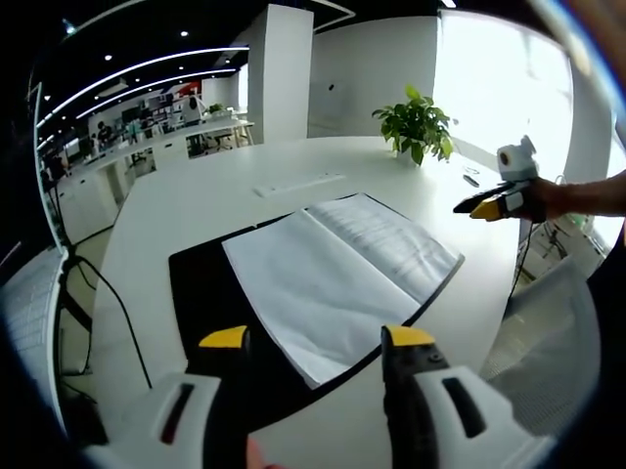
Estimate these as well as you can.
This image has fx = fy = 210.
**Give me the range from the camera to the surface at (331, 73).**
267.3 cm

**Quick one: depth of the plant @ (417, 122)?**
71.2 cm

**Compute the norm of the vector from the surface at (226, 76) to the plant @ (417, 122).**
756.1 cm

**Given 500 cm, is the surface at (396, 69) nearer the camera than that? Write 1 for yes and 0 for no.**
1

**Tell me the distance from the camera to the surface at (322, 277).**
29.8 cm

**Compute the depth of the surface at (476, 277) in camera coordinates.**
30.4 cm

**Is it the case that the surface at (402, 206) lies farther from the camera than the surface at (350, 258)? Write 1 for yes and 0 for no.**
1

